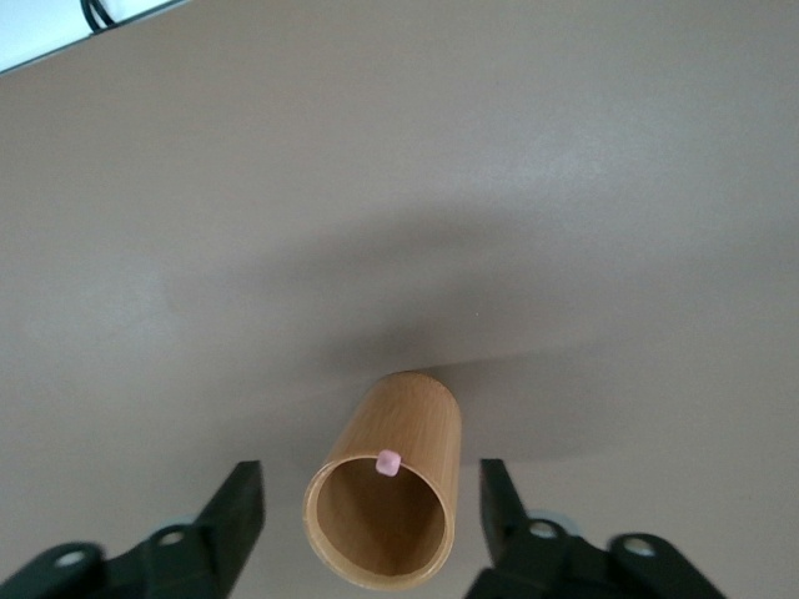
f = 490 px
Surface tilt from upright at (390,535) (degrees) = 1
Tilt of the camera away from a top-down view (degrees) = 14
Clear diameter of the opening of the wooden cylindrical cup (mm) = 76
